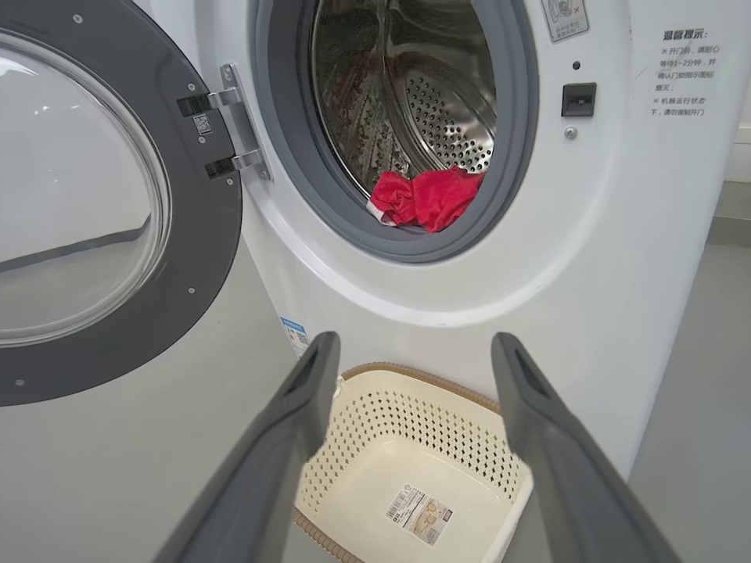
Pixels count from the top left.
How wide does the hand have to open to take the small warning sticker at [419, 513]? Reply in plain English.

The small warning sticker at [419, 513] measures 2.1 inches across.

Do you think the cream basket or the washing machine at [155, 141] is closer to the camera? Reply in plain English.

Comparing the cream basket with the washing machine at [155, 141], the nearer to the camera is the washing machine.

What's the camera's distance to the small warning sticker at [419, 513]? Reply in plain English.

The small warning sticker at [419, 513] has a depth from the camera of 20.7 inches.

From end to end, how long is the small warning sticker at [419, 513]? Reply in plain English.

Measured along its longest side, the small warning sticker at [419, 513] is about 3.2 inches.

